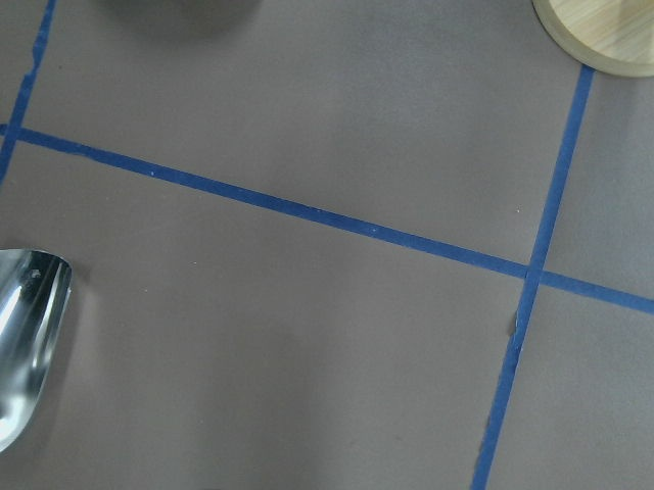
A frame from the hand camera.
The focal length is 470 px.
Q: Depth estimate for the spot at x=301, y=141, please. Measure in inches. Answer in a sentence.
A: It's 13.8 in away.
Q: Estimate depth: the spot at x=191, y=396. Measure in inches. Tell me briefly.
A: Somewhere near 13.5 in.
Q: Let me know the depth of the spot at x=228, y=179. Measure in inches. Tell me briefly.
A: 13.8 in, roughly.
Q: Measure the spot at x=373, y=420 to the spot at x=191, y=396, straight line. Measure in inches. Answer in a sentence.
A: It comes to 5.2 in.
Q: At what distance from the camera does the spot at x=614, y=438 appear? Measure in inches. Answer in a sentence.
A: I'd say 13.2 in.
